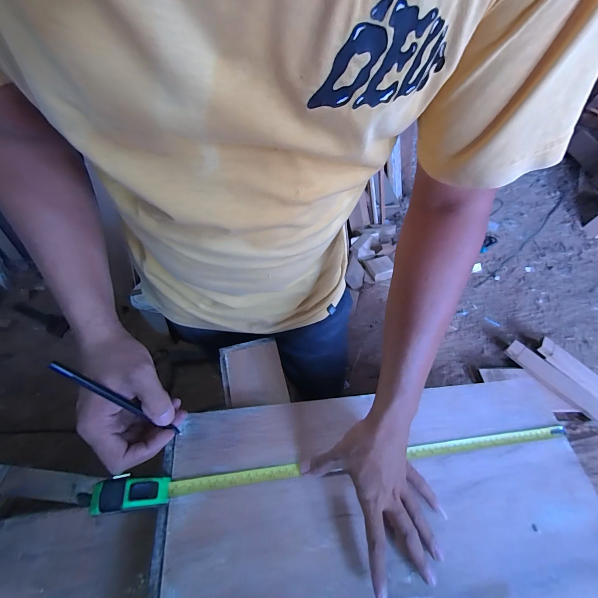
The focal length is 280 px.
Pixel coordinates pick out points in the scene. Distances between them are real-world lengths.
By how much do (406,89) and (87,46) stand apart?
0.17 m

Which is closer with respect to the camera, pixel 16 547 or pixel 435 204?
pixel 435 204

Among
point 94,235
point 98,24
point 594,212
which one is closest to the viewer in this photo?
point 98,24

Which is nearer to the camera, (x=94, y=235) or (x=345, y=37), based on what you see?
(x=345, y=37)

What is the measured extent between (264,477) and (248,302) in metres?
0.23

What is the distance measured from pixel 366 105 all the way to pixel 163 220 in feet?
0.61

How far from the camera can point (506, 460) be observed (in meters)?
0.41

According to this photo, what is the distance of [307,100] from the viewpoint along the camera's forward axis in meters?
0.17

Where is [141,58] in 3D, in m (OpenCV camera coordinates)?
(-0.080, -0.122, 0.144)

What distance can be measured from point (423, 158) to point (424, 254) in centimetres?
9.4

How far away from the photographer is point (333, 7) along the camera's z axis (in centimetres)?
13.1

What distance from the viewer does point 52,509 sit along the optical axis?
396mm

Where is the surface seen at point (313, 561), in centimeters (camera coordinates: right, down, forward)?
(1.7, 31.1, 33.7)

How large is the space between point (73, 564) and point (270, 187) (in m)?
0.53

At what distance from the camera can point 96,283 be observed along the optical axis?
0.31 meters

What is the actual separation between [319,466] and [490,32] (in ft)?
1.41

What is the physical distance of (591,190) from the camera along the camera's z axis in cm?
182.7

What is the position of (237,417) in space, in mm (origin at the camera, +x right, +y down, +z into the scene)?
(-89, 171, 409)

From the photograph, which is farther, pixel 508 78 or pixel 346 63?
pixel 508 78

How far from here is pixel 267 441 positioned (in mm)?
399

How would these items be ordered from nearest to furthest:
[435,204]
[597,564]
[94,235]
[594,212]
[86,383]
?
[86,383] < [435,204] < [94,235] < [597,564] < [594,212]

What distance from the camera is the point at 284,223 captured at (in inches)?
9.71

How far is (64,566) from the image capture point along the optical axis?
0.37m
